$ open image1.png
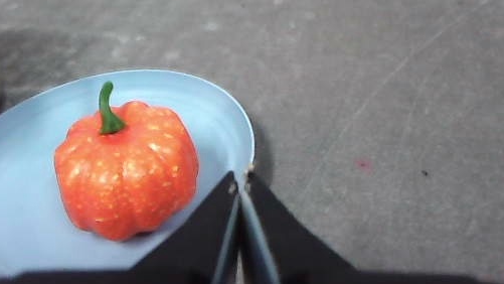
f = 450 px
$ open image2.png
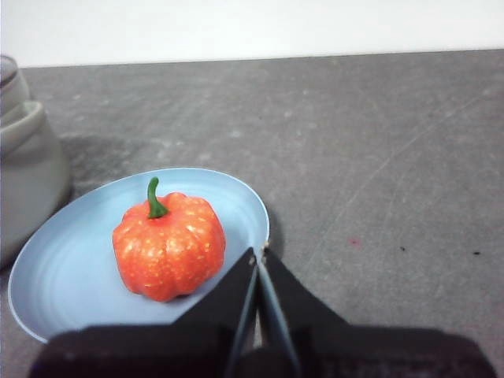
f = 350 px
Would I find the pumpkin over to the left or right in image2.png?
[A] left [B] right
[A] left

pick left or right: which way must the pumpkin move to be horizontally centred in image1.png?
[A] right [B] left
[A] right

